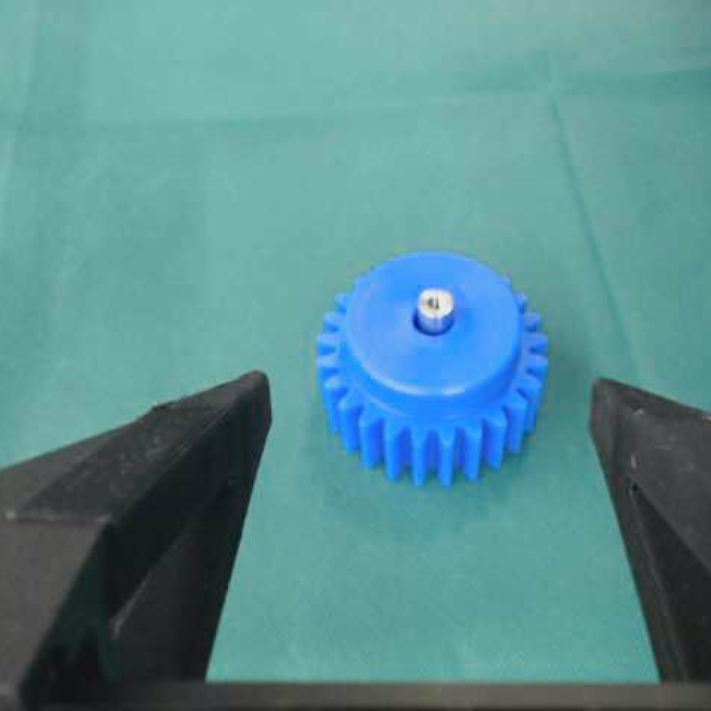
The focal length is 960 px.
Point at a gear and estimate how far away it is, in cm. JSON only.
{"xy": [433, 351], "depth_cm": 31.0}
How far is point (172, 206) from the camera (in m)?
0.403
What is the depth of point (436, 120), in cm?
43.4
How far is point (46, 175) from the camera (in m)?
0.412
